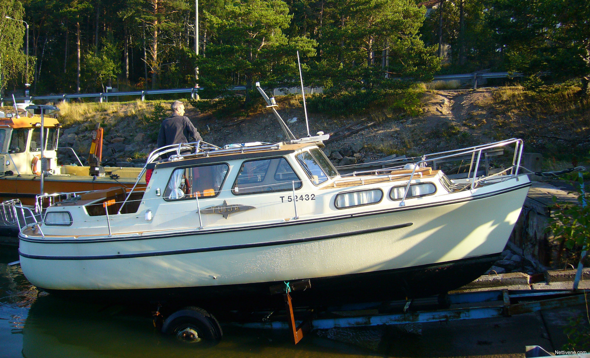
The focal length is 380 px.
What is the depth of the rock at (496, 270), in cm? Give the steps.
Endpoints: (485, 272), (506, 271)
Physical size ≈ 34.0 cm
Apparent size = √((506 - 485)² + (272 - 271)²) = 21 px
Depth = focal length × physical size / apparent size = 380 × 34.0 / 21 = 615.2 cm
